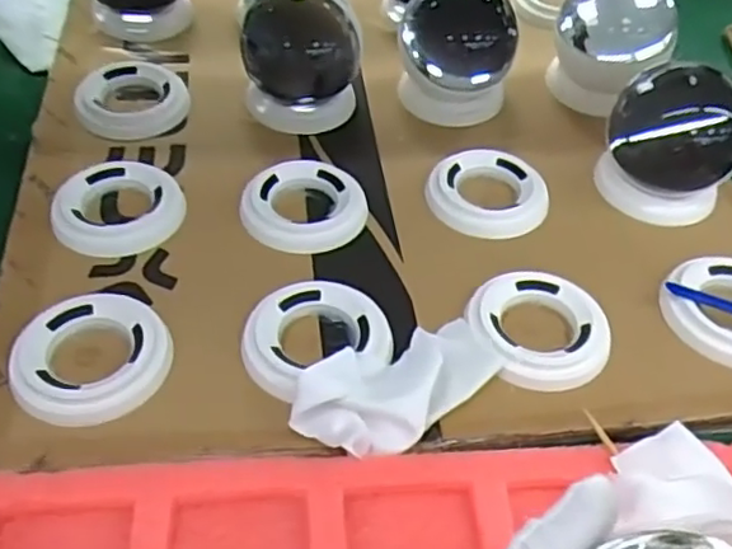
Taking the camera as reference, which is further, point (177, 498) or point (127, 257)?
point (127, 257)

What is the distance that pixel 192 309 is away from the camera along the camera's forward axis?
1.262 feet

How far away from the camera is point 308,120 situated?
494mm

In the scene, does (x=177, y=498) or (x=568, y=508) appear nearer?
(x=568, y=508)

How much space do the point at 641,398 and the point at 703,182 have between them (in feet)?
0.482

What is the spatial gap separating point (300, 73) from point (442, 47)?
9.2 centimetres

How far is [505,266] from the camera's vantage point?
0.430m

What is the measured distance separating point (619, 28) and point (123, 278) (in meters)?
0.343

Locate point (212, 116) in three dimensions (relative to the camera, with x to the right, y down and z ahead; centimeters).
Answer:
(-10.2, -10.5, 50.2)

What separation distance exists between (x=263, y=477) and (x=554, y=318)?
6.81 inches

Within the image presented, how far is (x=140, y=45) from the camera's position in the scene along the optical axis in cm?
54.7

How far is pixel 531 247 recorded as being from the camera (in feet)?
1.443

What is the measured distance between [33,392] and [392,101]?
1.019 feet

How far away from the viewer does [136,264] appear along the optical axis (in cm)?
40.8

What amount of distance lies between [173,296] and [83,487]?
0.113 m

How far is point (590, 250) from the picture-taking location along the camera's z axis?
449 millimetres

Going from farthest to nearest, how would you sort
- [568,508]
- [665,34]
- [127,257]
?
[665,34] > [127,257] > [568,508]

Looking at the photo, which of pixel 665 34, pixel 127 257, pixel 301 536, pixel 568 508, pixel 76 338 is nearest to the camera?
pixel 568 508

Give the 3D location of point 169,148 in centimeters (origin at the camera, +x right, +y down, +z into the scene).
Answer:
(-12.5, -8.0, 47.9)

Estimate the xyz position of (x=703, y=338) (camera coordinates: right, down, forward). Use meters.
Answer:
(0.172, 0.033, 0.383)

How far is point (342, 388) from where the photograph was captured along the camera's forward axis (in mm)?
333

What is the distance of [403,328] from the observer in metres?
0.384

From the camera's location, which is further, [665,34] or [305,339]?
[665,34]
